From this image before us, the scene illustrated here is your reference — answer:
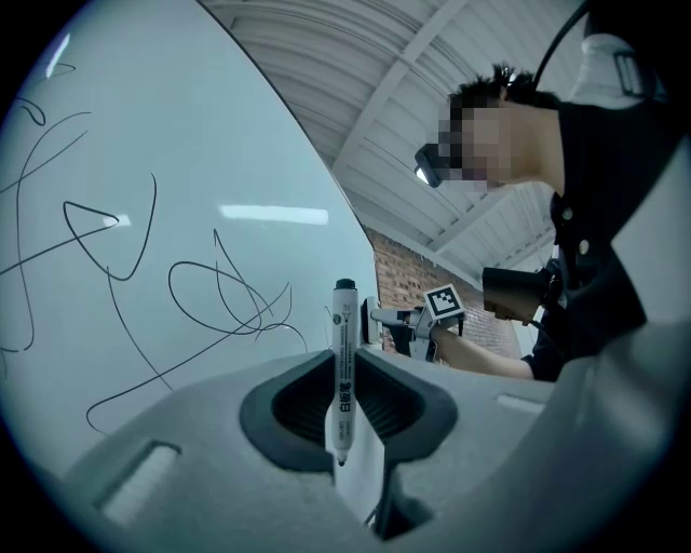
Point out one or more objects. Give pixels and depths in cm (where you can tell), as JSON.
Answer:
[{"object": "board", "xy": [194, 150]}, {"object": "white marker pen", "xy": [343, 367], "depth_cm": 9.9}]

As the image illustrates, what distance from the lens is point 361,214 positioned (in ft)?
5.474

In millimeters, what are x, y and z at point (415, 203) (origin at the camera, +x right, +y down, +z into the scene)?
(756, -782, 1607)

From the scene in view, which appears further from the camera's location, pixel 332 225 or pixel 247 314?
pixel 332 225

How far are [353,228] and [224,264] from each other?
43.9cm

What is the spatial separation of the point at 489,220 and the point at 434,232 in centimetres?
75.4

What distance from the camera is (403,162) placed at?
1278 millimetres

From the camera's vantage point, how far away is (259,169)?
0.584ft

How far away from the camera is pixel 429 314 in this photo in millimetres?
295

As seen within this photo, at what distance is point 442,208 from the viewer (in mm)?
1635

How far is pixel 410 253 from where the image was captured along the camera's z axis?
174.0cm

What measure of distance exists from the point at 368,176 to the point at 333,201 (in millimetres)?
1270

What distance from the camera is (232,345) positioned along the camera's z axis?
0.105 metres

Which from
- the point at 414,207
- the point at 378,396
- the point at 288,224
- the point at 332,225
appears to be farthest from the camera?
the point at 414,207

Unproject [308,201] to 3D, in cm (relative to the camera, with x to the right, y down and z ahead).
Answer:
(-6.8, -13.6, 28.0)

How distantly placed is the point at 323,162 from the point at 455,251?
229.3 centimetres

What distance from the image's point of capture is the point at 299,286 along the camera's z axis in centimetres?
20.1

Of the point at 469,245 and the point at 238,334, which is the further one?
the point at 469,245
